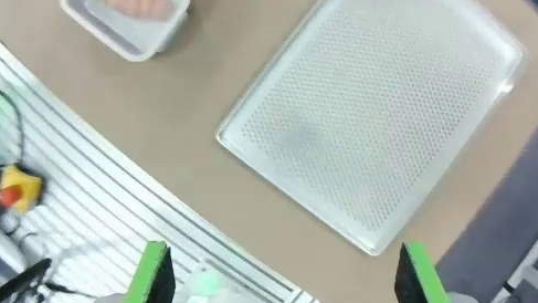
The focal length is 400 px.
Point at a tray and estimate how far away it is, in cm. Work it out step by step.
Pixel: (373, 95)
Edge pixels: (296, 29), (457, 156)
Apparent span = √((457 - 296)² + (156 - 29)²) = 205 px
Real span ≈ 30.7 cm
Depth = focal length · real span / apparent span = 400 · 30.7 / 205 = 59.9 cm
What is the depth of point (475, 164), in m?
0.58
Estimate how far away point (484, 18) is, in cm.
55.3
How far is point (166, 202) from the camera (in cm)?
73.3
